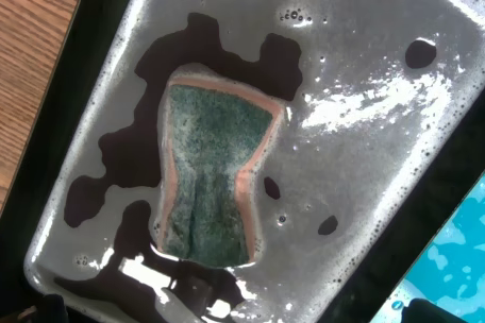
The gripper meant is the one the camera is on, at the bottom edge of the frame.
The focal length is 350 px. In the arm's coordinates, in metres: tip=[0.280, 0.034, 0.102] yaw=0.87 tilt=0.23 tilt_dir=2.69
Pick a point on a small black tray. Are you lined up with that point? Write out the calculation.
Small black tray: at (404, 139)
Going straight down, the gripper lands at: (243, 221)
Offset right in the picture ≈ 0.084 m
Offset up in the picture ≈ 0.040 m
Picture right, in the arm's axes = (cos(yaw), sin(yaw)) = (cos(0.87), sin(0.87)) = (0.645, 0.764)
Picture up, in the arm's axes = (-sin(yaw), cos(yaw)) = (-0.764, 0.645)
Move = offset right × picture right + offset up × picture up = 0.084 × (0.645, 0.764) + 0.040 × (-0.764, 0.645) = (0.024, 0.090) m
Target = tip + move = (0.280, 0.034) + (0.024, 0.090) = (0.304, 0.124) m
Length of the move = √(0.024² + 0.090²) = 0.093 m
Lined up (within 0.02 m)? 0.093 ≥ 0.02, so no
